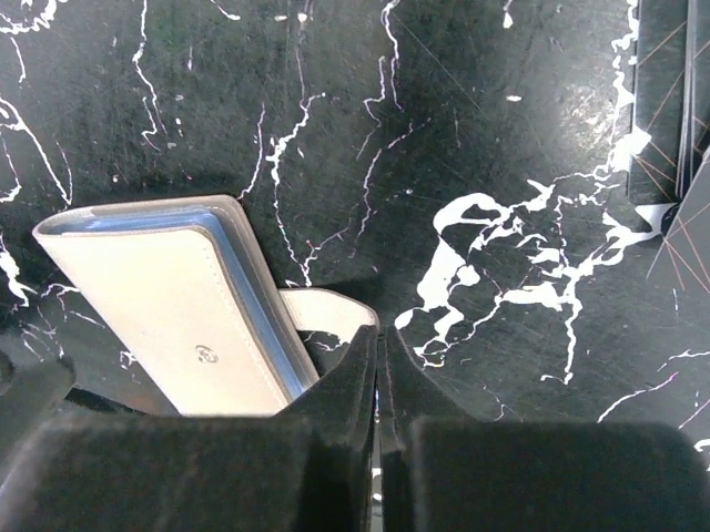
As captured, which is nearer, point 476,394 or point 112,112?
point 112,112

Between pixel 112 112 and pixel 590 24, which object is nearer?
pixel 590 24

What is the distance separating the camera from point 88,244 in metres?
0.16

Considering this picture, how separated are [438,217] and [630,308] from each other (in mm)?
69

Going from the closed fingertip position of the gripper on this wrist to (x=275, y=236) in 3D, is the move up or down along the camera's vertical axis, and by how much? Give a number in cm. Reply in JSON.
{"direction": "up", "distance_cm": 3.0}

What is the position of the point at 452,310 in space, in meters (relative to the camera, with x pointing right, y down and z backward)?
(0.034, 0.016, -0.168)

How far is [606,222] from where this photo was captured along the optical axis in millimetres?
131

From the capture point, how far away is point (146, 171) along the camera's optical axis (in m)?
0.16

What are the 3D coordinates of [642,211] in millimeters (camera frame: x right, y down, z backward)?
(79, -15, -126)

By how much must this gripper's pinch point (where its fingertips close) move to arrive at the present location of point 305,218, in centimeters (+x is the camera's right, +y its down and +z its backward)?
(-2.3, -3.6, -0.8)

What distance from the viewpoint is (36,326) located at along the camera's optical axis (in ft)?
0.80

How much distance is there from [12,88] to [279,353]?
117mm

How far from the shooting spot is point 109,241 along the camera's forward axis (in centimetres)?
15.2

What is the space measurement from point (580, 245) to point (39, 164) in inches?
7.03

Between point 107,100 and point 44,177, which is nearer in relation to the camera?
point 107,100

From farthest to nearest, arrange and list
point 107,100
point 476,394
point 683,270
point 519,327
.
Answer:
point 476,394 → point 519,327 → point 107,100 → point 683,270

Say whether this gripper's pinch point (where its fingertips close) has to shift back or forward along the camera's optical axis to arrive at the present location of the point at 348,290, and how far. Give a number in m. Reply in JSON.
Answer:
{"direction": "forward", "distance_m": 0.025}

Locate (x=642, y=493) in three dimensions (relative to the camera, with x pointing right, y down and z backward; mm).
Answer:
(19, 15, -30)

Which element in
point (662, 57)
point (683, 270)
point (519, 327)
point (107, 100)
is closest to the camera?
point (662, 57)

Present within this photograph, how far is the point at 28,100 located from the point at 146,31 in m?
0.05

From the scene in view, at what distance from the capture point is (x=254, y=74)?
128 mm

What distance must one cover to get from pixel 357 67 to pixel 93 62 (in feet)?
0.25

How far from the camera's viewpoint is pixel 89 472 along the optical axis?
0.03 metres

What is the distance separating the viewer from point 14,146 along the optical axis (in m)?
0.17

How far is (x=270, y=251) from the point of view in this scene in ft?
0.56

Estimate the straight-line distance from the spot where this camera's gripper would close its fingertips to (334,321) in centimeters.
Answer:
3.9

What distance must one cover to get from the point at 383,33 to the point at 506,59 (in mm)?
30
